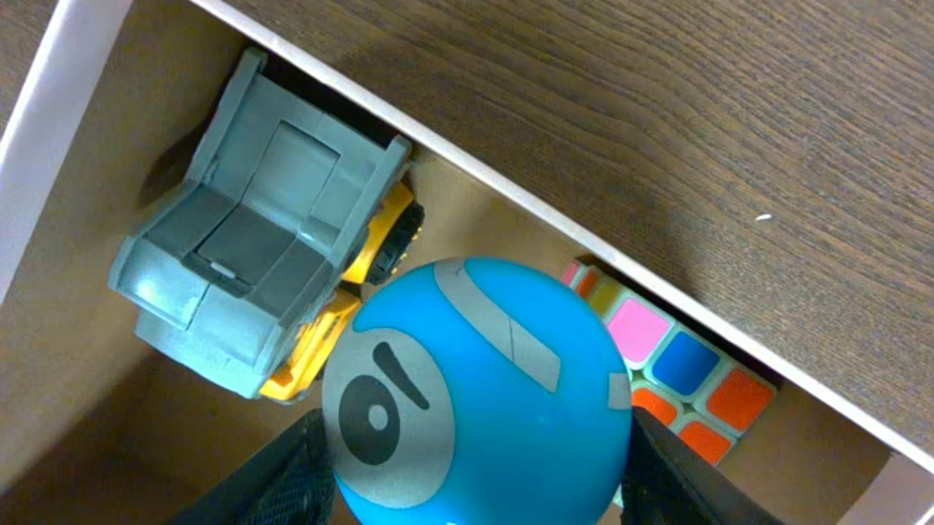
* **gripper tip distance to the smooth blue ball at x=482, y=363:** 2.9 cm
